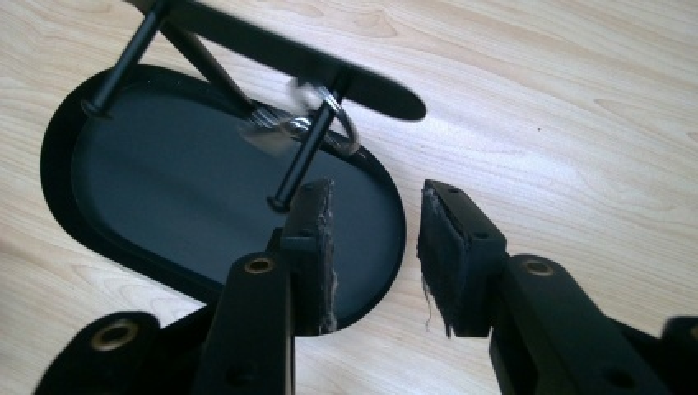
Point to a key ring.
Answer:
(330, 124)

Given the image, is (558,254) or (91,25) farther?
(91,25)

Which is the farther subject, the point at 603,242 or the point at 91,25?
the point at 91,25

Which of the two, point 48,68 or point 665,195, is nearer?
point 665,195

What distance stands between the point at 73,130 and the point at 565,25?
1.382 feet

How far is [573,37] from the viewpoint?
0.969ft

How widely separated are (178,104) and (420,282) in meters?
0.251

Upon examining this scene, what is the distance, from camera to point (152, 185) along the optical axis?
0.301m

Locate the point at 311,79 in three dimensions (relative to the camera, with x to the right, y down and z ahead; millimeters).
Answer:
(-11, -37, 112)

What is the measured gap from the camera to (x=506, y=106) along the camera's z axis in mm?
293

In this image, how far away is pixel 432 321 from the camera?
0.278 metres

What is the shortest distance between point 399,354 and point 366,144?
170 millimetres

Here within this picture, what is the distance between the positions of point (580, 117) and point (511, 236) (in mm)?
113

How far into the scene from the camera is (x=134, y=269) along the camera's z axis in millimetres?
294

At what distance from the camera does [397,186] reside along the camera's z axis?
0.956ft

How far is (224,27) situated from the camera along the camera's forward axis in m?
0.109

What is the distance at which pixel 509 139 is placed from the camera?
290 millimetres

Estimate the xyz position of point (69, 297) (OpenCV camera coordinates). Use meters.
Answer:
(-0.232, 0.082, 0.296)
